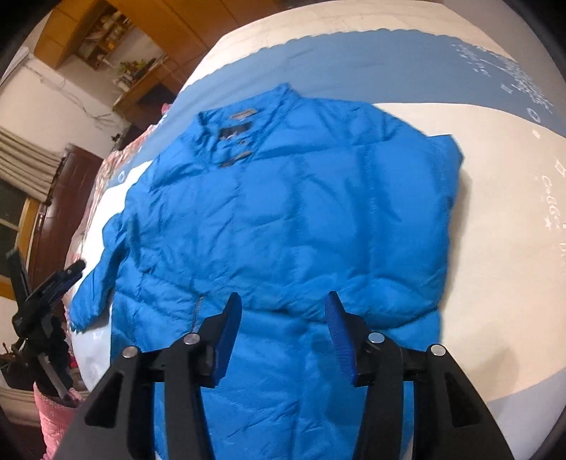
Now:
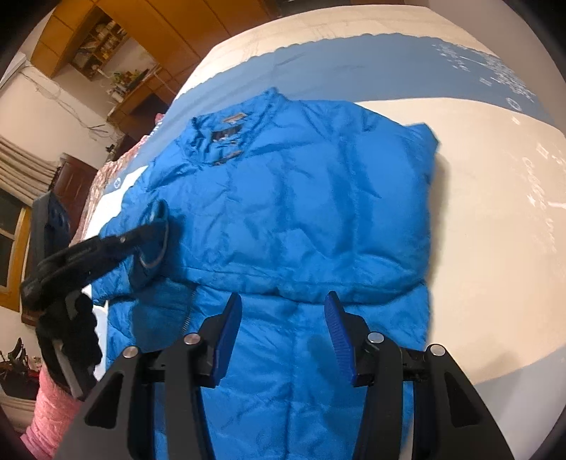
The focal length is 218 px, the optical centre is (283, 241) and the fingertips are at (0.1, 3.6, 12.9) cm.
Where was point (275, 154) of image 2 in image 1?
[287, 158]
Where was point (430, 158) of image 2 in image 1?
[454, 177]
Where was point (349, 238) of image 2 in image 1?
[364, 260]
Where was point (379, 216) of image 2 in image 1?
[397, 240]
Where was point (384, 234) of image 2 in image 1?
[401, 259]
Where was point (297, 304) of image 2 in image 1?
[307, 323]
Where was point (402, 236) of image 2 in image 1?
[420, 265]
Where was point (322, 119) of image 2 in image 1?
[339, 122]
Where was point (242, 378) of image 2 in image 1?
[249, 394]
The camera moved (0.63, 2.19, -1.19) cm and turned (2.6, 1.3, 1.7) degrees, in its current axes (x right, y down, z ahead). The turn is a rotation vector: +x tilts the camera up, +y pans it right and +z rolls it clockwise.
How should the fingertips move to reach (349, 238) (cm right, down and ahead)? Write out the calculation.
Same point in image 1: (364, 260)
Lens distortion: small
Without the rotation = (364, 260) rotated by (-2.6, -1.3, -1.7) degrees = (359, 267)
Shift in y = 267 - 238 = 29 px
Pixels from centre = 267 - 241 = 26 px
Depth = (focal length * move down - pixels from centre * move ahead) / shift = (218 * 2.19 - 26 * (-1.19)) / 29 = (477.42 - (-30.94)) / 29 = 508.36 / 29 = 17.5 cm
Right of the camera ≈ 5.5 cm
Down from the camera ≈ -0.2 cm
From the fingertips = (right, down, depth) - fingertips = (5.5, -0.2, 17.5) - (0.1, 3.6, 12.9) = (5.4, -3.8, 4.6) cm
Between the fingers? no
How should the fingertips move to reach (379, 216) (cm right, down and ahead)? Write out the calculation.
Same point in image 1: (397, 240)
Lens distortion: significant, but it mostly cancels in the depth
Without the rotation = (397, 240) rotated by (-2.6, -1.3, -1.7) degrees = (391, 247)
Shift in y = 247 - 216 = 31 px
Pixels from centre = 247 - 241 = 6 px
Depth = (focal length * move down - pixels from centre * move ahead) / shift = (218 * 2.19 - 6 * (-1.19)) / 31 = (477.42 - (-7.14)) / 31 = 484.56 / 31 = 15.6 cm
Right of the camera ≈ 7.4 cm
Down from the camera ≈ -1.9 cm
From the fingertips = (right, down, depth) - fingertips = (7.4, -1.9, 15.6) - (0.1, 3.6, 12.9) = (7.3, -5.5, 2.7) cm
Between the fingers? no
